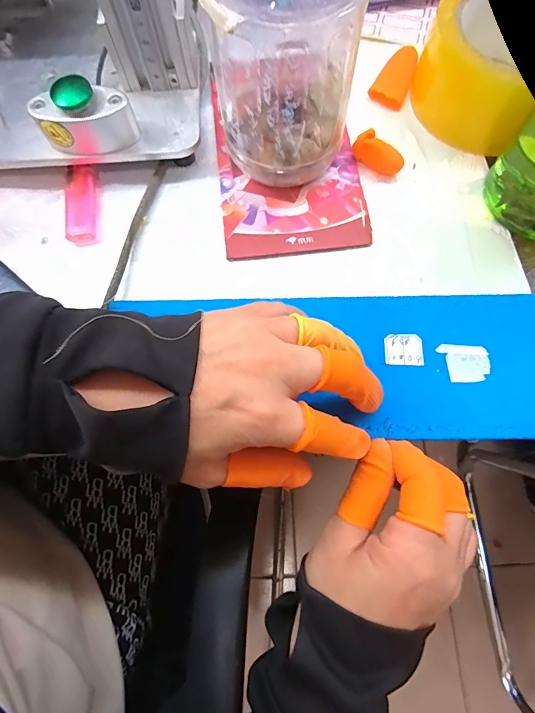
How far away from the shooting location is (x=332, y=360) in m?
0.159

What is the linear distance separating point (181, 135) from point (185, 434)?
0.201m

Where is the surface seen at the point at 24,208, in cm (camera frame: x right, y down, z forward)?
(-16.3, -10.0, 25.7)

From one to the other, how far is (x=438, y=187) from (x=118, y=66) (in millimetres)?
221

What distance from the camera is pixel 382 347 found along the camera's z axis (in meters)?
0.210

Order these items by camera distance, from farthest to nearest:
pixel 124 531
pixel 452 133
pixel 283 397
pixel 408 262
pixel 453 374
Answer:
pixel 124 531 > pixel 452 133 > pixel 408 262 > pixel 453 374 > pixel 283 397

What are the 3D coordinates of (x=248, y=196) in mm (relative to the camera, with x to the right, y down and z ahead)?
(-12, -106, 253)

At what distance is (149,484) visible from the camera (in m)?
0.358

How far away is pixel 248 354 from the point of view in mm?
157

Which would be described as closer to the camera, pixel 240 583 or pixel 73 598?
pixel 240 583

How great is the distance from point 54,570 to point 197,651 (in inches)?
4.82

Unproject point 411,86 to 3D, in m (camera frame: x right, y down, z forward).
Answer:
(0.101, -0.190, 0.269)

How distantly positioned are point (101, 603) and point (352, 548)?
24.0cm

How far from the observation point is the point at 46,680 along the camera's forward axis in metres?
0.246

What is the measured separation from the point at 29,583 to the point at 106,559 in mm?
65

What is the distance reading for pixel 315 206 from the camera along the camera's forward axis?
0.249m

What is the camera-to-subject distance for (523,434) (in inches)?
7.65

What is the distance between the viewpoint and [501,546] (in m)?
0.787

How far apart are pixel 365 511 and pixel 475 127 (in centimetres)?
25.5

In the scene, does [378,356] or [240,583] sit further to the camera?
[240,583]

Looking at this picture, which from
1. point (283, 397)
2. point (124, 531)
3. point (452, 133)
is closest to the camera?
point (283, 397)

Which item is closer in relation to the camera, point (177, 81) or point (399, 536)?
point (399, 536)

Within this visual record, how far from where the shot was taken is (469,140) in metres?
0.261
